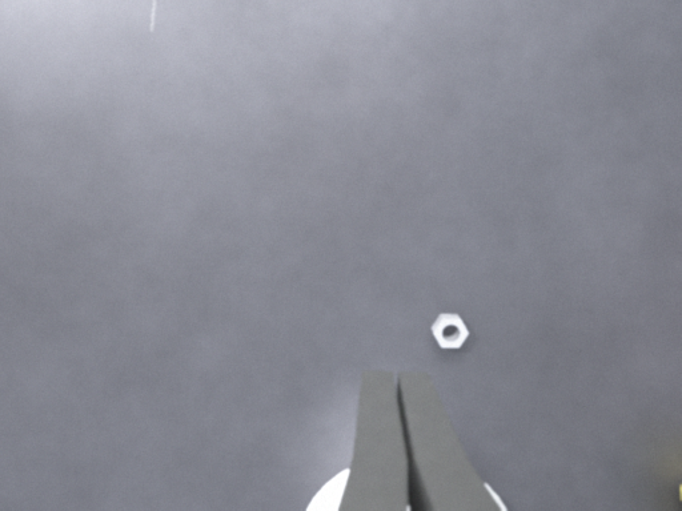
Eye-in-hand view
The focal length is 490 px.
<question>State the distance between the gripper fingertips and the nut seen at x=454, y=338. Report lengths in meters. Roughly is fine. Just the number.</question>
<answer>0.12</answer>
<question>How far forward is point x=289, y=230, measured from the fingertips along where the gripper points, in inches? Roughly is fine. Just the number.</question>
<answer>5</answer>
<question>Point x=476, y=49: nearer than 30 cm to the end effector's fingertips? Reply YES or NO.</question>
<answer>YES</answer>
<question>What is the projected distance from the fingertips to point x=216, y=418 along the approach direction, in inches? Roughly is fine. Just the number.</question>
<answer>4</answer>
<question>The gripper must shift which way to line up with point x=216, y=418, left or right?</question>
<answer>left</answer>
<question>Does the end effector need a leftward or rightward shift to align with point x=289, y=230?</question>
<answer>left</answer>
